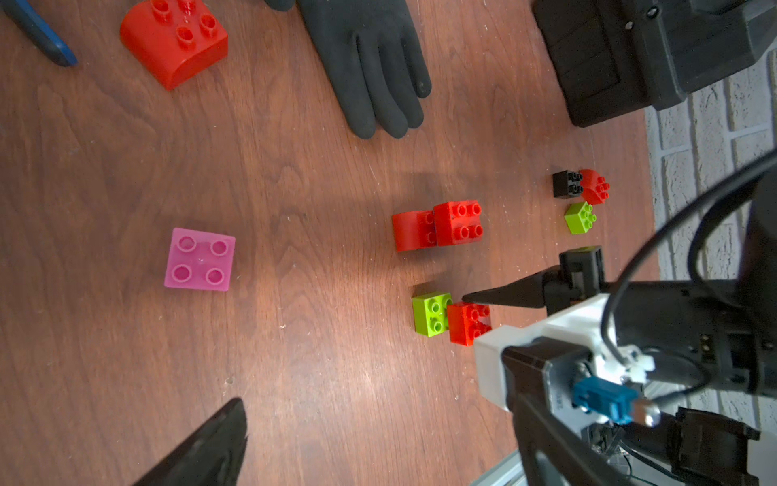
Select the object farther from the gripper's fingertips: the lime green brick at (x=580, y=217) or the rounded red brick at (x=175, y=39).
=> lime green brick
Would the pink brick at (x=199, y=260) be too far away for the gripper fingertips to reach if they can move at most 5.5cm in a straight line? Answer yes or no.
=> yes
